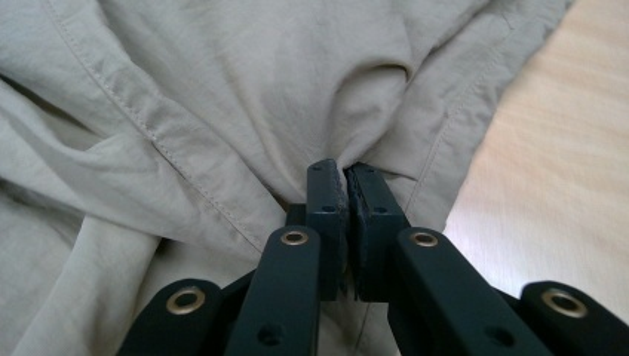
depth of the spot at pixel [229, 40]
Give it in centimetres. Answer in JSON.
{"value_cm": 15.8}

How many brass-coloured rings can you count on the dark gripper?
There are four brass-coloured rings on it.

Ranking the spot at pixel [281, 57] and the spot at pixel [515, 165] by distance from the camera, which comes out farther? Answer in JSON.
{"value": "spot at pixel [281, 57]"}

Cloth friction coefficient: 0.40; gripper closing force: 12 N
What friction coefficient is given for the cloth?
It is 0.40.

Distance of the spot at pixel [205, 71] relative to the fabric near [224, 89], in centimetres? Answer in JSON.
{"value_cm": 1.6}

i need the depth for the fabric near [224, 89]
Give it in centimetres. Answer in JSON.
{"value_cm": 14.2}

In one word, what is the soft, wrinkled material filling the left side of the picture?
Fabric

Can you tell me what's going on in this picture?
A dark robotic gripper is pinching a fold of wrinkled grey-beige cloth lying on a light wood-grain surface.

